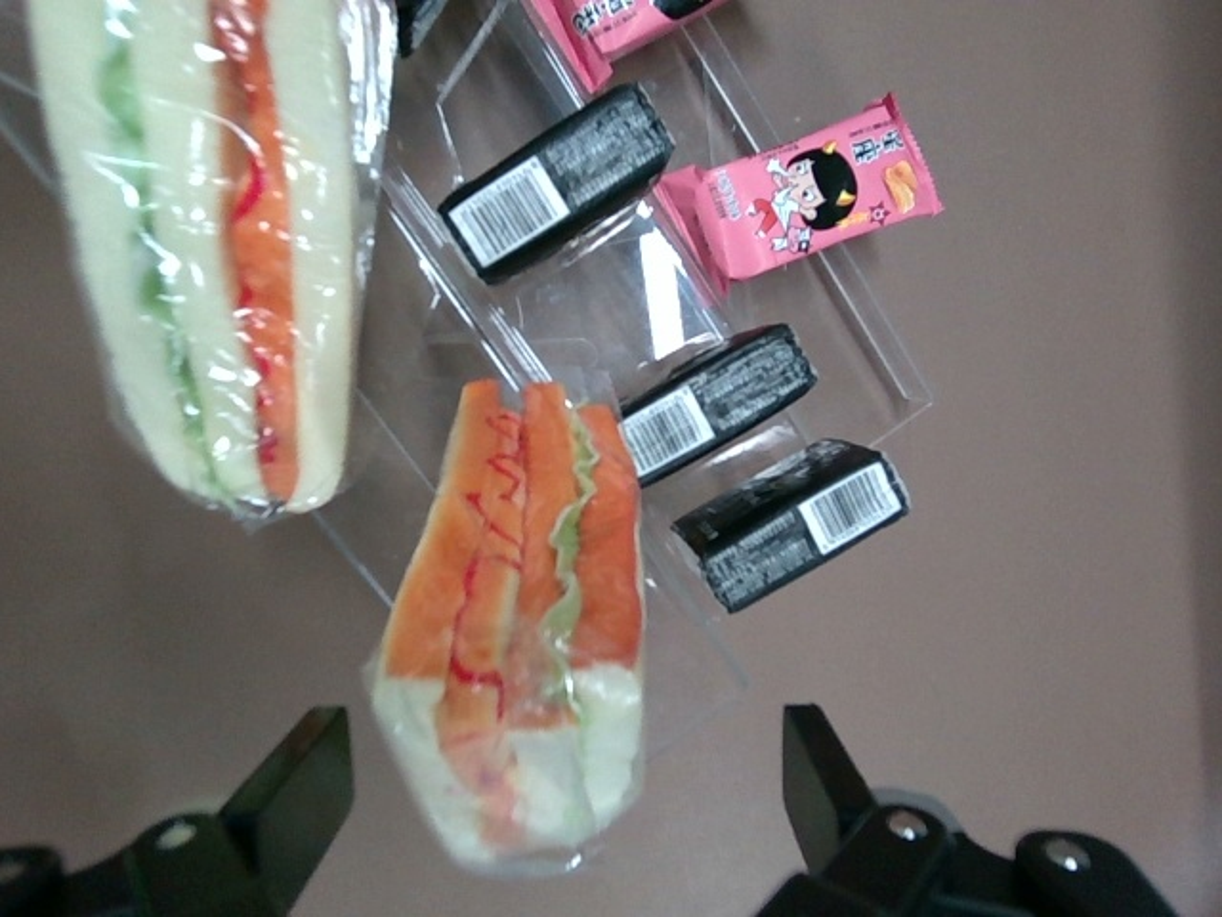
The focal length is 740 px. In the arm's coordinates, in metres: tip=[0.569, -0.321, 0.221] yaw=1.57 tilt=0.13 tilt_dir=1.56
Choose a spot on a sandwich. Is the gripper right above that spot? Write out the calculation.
Sandwich: at (520, 621)
Spot straight below the gripper: (573, 712)
Offset right in the image: about -0.009 m
Offset up in the image: about 0.025 m
Image right, in the arm's axes = (cos(yaw), sin(yaw)) = (cos(1.57), sin(1.57)) = (0.001, 1.000)
Image up, in the arm's axes = (-sin(yaw), cos(yaw)) = (-1.000, 0.001)
Move = offset right * image right + offset up * image up = -0.009 * (0.001, 1.000) + 0.025 * (-1.000, 0.001) = (-0.025, -0.009) m
Goal = tip + move = (0.569, -0.321) + (-0.025, -0.009) = (0.544, -0.330) m
Distance to move = sqrt((-0.025)^2 + (-0.009)^2) = 0.027 m
Lined up (within 0.02 m)? 0.027 >= 0.02, so no
